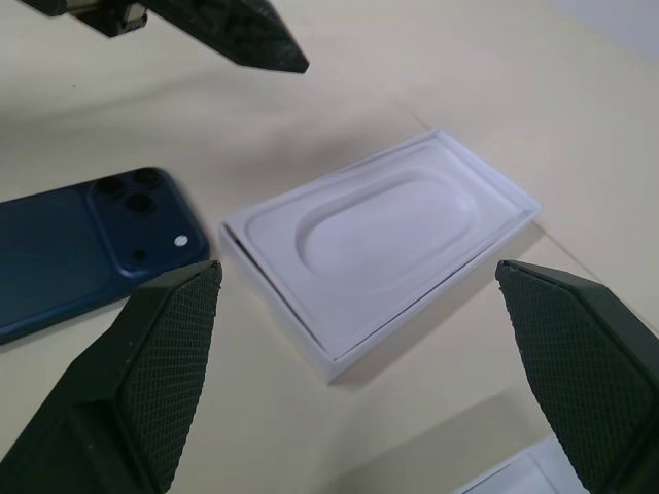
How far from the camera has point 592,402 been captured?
67 millimetres

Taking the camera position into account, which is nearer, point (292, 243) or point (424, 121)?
point (292, 243)

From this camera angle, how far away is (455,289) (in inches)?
8.37

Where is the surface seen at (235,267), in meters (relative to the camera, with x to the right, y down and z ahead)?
(-0.046, 0.010, 0.208)

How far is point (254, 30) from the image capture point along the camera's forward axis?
0.16 meters

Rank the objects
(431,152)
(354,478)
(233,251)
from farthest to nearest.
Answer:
1. (431,152)
2. (233,251)
3. (354,478)

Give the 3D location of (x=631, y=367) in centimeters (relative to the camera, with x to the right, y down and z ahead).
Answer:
(4.5, 1.8, 5.9)

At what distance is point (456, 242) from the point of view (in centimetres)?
23.4

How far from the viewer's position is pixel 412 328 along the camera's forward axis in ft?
0.64

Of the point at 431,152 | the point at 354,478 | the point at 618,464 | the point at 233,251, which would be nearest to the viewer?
the point at 618,464

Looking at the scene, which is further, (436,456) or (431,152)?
(431,152)

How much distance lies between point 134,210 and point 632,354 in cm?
21.2

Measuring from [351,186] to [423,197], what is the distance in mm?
46

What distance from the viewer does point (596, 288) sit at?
0.07 metres

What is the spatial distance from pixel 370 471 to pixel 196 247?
0.13m

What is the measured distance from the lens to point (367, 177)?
261 millimetres

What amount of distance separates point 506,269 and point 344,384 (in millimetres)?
101

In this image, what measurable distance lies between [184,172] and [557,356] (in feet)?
0.74

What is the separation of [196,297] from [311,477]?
103 millimetres

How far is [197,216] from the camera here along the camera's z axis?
22.7 centimetres

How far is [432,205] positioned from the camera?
25.2cm

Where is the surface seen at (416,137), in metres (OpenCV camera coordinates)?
(0.065, -0.077, 0.287)

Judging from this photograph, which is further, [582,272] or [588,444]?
[582,272]
